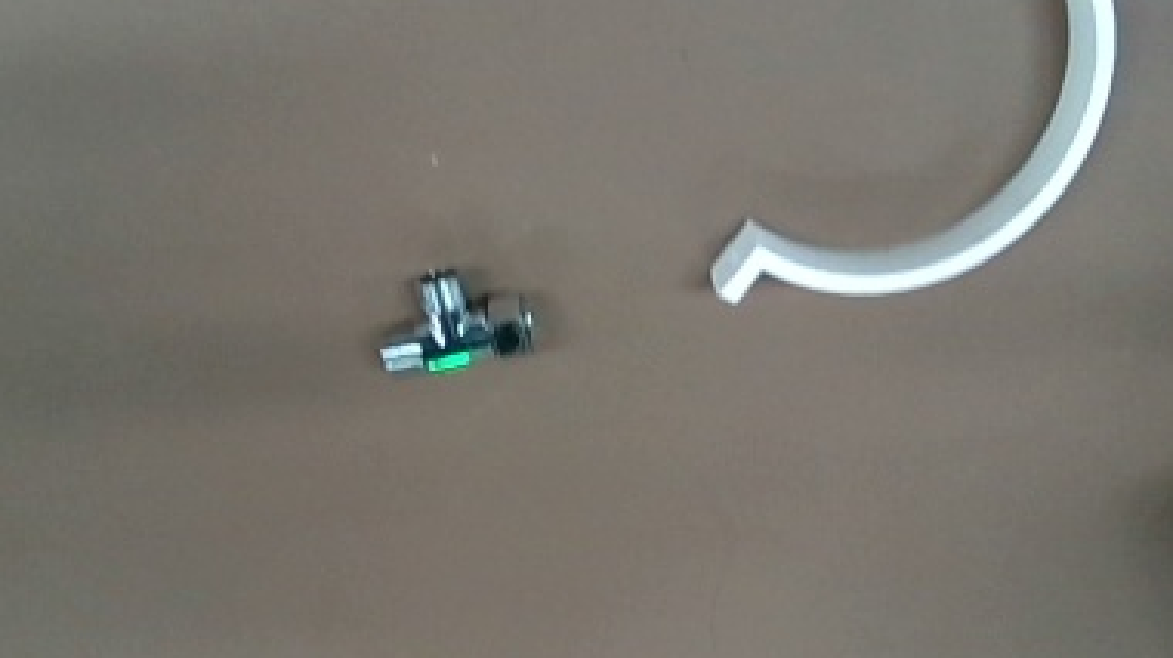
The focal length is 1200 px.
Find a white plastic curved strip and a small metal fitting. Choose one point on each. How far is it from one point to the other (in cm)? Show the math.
White plastic curved strip: at (760, 251), depth ~ 44.3 cm
Small metal fitting: at (461, 329), depth ~ 45.8 cm
Difference in the image plane ~ 11.5 cm
Depth difference = 45.8 - 44.3 = 1.5 cm
Distance = sqrt(difference in the image plane**2 + depth difference**2) = sqrt(11.5**2 + 1.5**2) = 11.6 cm
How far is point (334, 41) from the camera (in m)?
0.433
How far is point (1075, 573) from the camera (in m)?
0.514
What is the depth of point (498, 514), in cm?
50.7
